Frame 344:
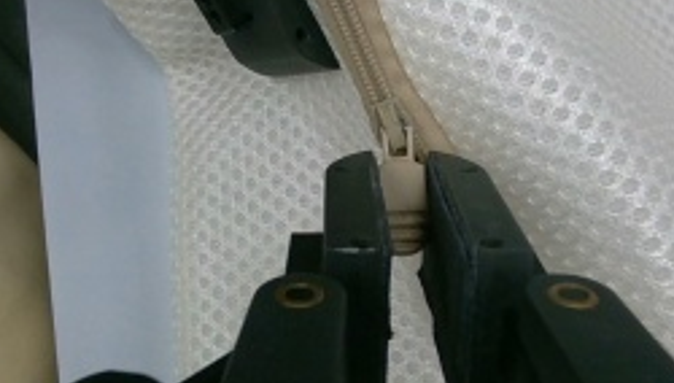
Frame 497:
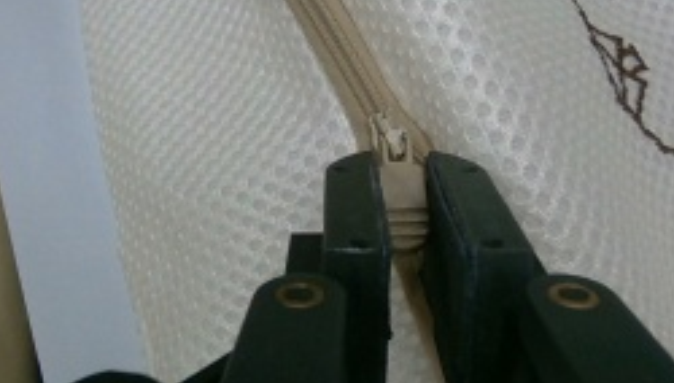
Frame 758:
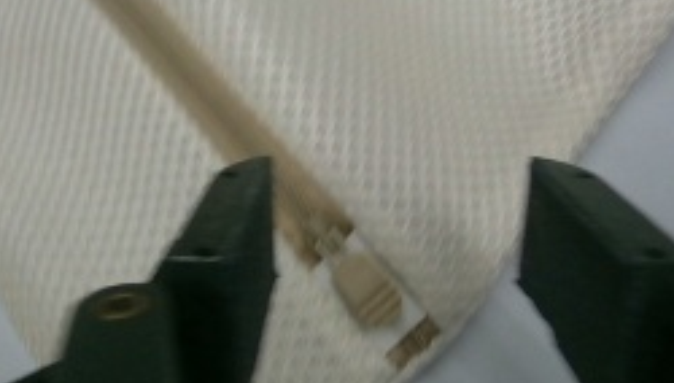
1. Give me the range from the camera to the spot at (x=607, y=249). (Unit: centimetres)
7.3 centimetres, roughly.
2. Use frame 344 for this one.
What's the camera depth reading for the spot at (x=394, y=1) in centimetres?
Roughly 10.3 centimetres from the viewpoint.
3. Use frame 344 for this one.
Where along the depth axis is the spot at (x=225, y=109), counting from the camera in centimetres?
That's 15.1 centimetres.
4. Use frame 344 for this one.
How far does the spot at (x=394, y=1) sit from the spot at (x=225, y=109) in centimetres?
It comes to 6.3 centimetres.
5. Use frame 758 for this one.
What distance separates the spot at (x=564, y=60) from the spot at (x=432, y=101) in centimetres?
Looks like 3.9 centimetres.
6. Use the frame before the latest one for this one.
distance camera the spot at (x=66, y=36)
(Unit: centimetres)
I'd estimate 18.3 centimetres.
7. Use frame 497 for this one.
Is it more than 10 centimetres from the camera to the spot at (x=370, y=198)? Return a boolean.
false
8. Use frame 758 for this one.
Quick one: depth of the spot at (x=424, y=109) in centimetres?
Looks like 15.1 centimetres.
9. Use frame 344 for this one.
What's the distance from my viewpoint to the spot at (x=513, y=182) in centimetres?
I'd say 9.4 centimetres.
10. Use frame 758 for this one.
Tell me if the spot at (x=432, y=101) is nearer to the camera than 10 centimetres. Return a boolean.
false
